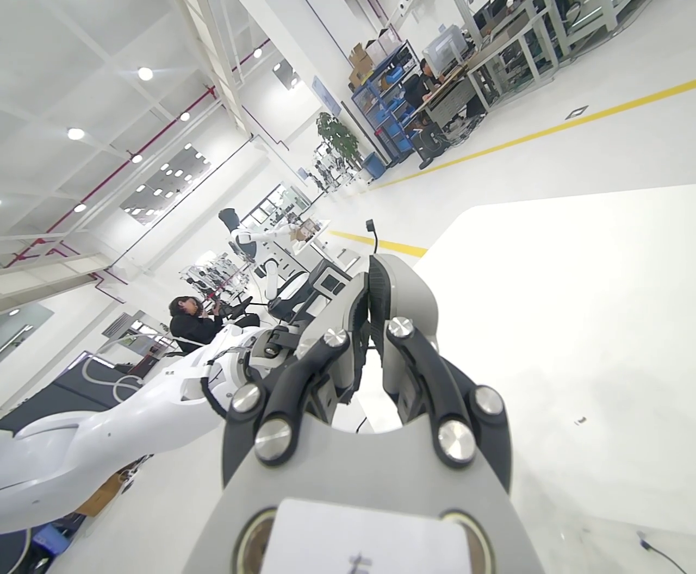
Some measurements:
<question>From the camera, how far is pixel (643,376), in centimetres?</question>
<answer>25.2</answer>
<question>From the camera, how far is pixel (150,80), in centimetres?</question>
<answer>449.6</answer>
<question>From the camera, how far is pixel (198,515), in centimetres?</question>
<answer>159.4</answer>
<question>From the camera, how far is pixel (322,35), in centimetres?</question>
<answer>390.7</answer>
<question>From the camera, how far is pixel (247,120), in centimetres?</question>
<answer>581.4</answer>
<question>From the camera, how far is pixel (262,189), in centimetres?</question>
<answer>611.6</answer>
